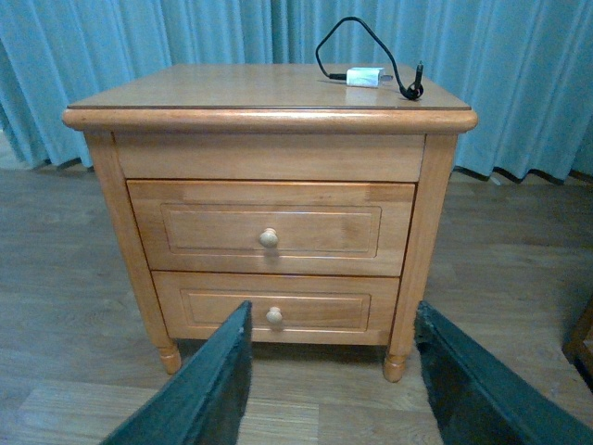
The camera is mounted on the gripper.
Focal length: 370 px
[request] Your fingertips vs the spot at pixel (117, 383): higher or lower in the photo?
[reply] higher
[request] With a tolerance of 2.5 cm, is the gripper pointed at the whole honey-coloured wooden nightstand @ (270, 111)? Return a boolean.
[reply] false
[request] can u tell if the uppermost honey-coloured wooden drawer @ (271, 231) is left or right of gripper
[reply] left
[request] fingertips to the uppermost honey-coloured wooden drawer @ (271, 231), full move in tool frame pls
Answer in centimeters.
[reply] left by 4.4, down by 18.5, forward by 35.3
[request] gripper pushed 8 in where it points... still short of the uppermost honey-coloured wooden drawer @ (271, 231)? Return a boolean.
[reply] true
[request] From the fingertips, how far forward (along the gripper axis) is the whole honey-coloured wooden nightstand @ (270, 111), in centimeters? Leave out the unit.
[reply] 35.3
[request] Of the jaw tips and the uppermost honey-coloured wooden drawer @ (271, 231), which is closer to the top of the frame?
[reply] the uppermost honey-coloured wooden drawer @ (271, 231)
